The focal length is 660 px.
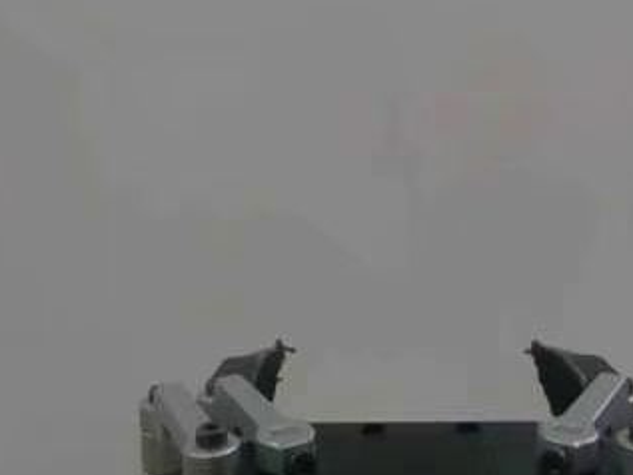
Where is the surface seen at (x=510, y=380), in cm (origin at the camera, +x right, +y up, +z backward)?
(19.8, -14.5, -66.2)

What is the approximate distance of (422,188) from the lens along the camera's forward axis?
0.665 meters

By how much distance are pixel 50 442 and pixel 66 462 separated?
0.087 feet

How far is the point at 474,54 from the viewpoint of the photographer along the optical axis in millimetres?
655

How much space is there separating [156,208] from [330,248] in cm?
18.3

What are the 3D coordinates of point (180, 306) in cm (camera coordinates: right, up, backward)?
(-13.7, -7.0, -69.3)

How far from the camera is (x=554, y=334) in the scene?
2.154 feet

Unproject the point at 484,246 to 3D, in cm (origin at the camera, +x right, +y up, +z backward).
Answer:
(17.2, -0.9, -66.1)

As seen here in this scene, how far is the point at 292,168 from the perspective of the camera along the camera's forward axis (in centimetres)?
67.5

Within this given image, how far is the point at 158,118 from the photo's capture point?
68.6 cm

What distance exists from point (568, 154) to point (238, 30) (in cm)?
36.1

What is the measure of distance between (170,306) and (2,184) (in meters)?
0.215

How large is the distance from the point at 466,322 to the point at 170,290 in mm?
304

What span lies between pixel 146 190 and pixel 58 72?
15.2 cm

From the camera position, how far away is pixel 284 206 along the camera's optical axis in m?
0.678

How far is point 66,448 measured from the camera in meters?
0.711

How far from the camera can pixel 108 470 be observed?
0.707m

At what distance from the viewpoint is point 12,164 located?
2.306ft
